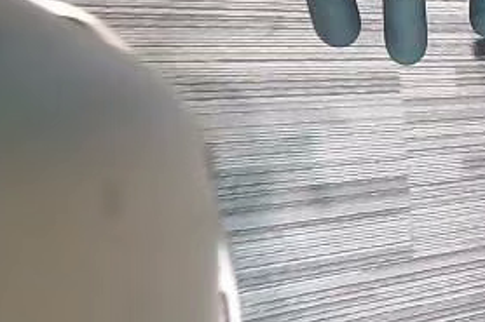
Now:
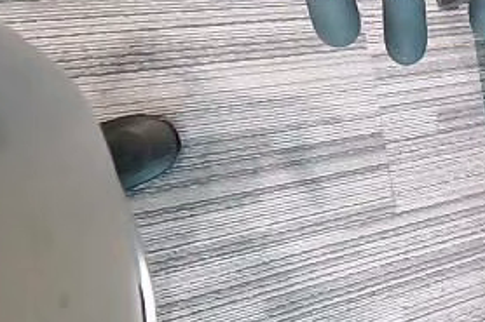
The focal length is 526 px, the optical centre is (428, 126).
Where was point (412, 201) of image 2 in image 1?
[430, 247]
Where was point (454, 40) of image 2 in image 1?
out of view
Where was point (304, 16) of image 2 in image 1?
[342, 58]
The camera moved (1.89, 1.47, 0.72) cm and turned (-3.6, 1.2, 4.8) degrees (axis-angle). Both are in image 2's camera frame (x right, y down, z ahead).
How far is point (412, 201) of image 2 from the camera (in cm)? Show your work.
Match in image 1: (430, 247)
Lens distortion: small
Corrected for the turn = (430, 247) rotated by (3.6, -1.2, -4.8) degrees = (428, 213)
Parallax in x = 428 − 412 = 16 px
Pixels from centre = 428 − 428 = 0 px
Depth = (focal length × move right − pixels from centre × move ahead) ÷ parallax = (526 × 1.89 − 0 × 0.72) ÷ 16 = (994.14 − 0) ÷ 16 = 994.14 ÷ 16 = 62.1 cm
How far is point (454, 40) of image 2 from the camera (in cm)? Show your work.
Match in image 1: out of view, so can't triangulate
Depth by eye ≈ 63.9 cm
